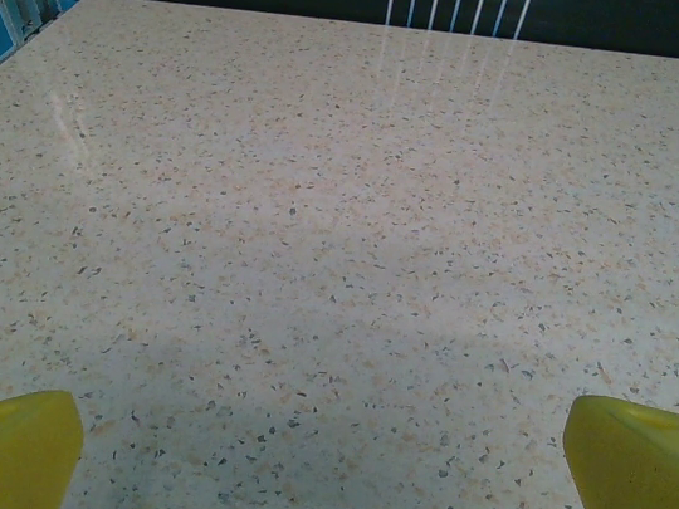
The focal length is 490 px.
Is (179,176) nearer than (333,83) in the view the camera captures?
Yes

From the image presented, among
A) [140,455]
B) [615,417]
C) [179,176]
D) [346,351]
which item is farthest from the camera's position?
[179,176]

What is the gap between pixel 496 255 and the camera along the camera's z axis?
23.8cm

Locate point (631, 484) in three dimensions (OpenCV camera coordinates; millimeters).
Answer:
(45, 35, 78)

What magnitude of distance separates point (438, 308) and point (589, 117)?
211 millimetres

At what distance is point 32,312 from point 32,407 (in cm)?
13.4

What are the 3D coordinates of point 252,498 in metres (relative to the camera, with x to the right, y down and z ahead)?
(-0.028, 0.077, 0.155)

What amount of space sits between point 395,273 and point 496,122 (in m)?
0.155

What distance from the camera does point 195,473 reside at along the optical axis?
0.158m

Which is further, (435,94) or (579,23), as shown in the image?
(579,23)

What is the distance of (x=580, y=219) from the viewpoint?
262 millimetres

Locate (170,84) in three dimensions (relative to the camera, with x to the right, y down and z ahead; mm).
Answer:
(-114, -114, 320)

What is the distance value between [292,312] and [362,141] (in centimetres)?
13.2

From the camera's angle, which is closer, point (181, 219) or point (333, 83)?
point (181, 219)

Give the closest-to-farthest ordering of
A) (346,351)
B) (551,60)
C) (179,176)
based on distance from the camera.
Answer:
(346,351), (179,176), (551,60)

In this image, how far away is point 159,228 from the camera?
0.756 feet

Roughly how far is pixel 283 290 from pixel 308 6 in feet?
1.017

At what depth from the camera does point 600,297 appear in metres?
0.227

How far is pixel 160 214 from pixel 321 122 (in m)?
0.120

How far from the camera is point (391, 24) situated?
42.1cm

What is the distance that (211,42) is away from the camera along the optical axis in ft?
1.204

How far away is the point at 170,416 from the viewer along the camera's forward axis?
0.170 metres

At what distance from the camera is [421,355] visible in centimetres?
19.7
